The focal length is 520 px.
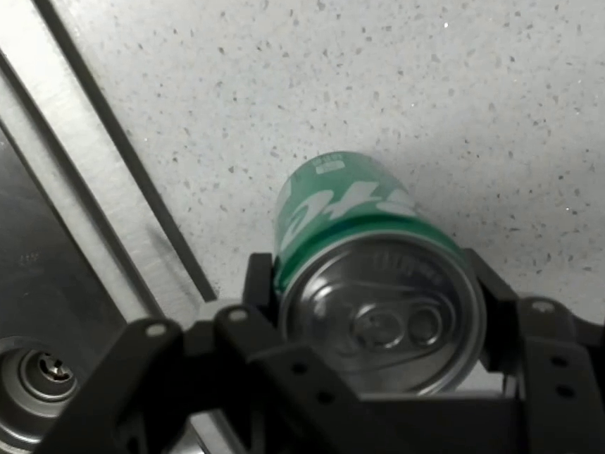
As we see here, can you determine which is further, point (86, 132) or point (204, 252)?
point (204, 252)

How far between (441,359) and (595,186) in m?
0.161

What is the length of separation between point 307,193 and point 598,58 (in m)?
0.158

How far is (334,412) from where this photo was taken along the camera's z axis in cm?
8.5

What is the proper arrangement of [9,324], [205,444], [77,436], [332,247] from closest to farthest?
1. [77,436]
2. [332,247]
3. [205,444]
4. [9,324]

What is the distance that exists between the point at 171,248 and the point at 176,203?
2.3 cm

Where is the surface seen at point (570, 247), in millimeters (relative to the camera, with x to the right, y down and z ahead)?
(132, 10, 266)

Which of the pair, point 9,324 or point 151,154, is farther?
point 9,324

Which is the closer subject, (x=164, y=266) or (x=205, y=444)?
(x=164, y=266)

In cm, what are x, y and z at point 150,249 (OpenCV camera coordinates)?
(-7.6, 1.1, 25.2)

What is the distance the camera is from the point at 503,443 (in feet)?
0.292

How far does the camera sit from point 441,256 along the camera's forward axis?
137 mm

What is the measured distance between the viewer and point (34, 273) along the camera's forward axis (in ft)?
1.285

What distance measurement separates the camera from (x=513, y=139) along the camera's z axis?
25.0 centimetres

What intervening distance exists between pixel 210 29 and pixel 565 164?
0.579ft

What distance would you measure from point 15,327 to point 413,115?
35.3cm

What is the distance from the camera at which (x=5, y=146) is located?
362mm

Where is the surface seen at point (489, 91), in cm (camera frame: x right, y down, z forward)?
(8.5, -6.2, 24.3)

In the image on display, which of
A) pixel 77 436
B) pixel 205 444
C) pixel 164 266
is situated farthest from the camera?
pixel 205 444

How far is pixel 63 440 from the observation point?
83 mm

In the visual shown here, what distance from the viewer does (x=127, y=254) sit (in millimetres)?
253

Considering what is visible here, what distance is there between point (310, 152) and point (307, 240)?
112 mm

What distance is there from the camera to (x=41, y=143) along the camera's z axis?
0.239 metres
